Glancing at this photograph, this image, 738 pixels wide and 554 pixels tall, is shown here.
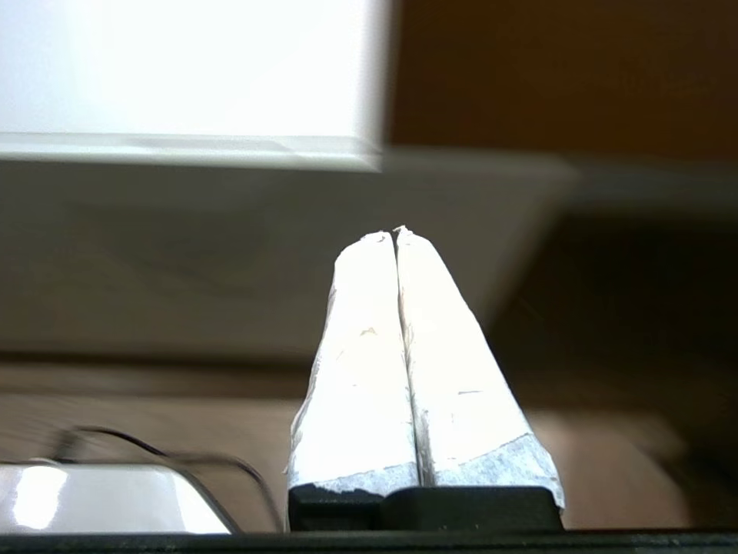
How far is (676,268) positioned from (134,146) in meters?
1.08

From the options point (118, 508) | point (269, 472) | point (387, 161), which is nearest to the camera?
point (387, 161)

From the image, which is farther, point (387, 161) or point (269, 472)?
point (269, 472)

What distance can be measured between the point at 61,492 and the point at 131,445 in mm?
274

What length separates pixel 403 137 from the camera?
381mm

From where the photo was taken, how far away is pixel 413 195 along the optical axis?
1.442 ft

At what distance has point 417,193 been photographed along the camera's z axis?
1.436 feet

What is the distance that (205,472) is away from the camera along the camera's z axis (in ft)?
2.75

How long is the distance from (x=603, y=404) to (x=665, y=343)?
19.0cm

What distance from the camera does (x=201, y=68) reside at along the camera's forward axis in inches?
16.95

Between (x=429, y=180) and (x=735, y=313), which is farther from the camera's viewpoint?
(x=735, y=313)

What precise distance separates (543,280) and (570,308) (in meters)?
0.08

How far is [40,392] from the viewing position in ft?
2.90

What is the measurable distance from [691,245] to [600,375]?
39.9 cm

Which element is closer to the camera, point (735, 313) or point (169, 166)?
point (169, 166)

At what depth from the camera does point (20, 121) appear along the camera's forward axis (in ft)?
1.31

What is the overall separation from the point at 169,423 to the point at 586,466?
73.8 centimetres

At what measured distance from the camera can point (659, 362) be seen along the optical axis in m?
0.97

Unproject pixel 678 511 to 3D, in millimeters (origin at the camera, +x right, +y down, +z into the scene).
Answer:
(520, 394, 847)

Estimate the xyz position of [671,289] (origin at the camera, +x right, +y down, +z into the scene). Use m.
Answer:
(0.622, 0.026, 1.039)

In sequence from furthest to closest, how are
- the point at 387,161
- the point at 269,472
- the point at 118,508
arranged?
the point at 269,472
the point at 118,508
the point at 387,161

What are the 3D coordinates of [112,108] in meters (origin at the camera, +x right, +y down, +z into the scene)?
(-0.215, -0.141, 0.407)

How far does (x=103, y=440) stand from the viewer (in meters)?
0.85
